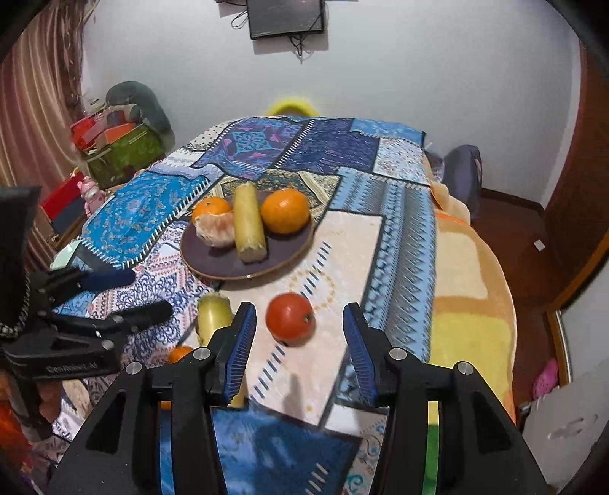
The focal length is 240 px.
From the image, the width of the small orange at (284, 210) is estimated at 6.3 cm.
The breadth of the tomato at (290, 320) is about 4.6 cm.
The tomato at (290, 320) is at a depth of 21.1 cm.
